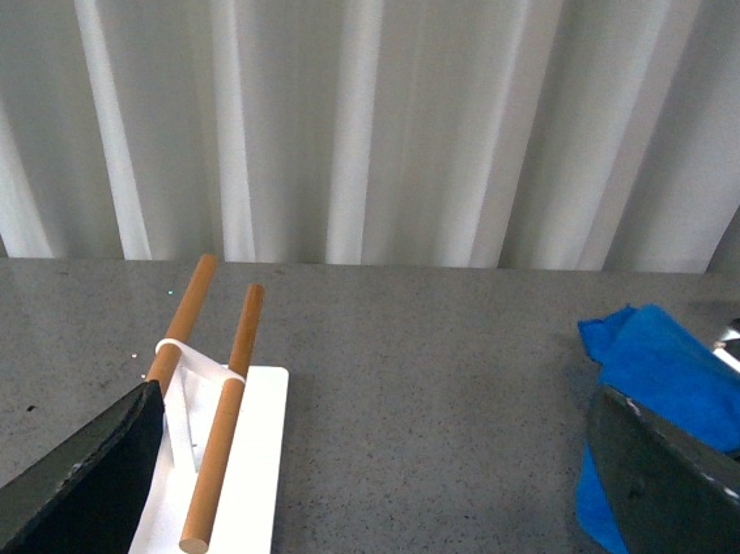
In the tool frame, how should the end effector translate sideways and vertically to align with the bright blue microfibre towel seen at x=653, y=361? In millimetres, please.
241 millimeters to the right; 169 millimeters down
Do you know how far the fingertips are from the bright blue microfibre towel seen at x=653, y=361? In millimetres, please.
377 millimeters
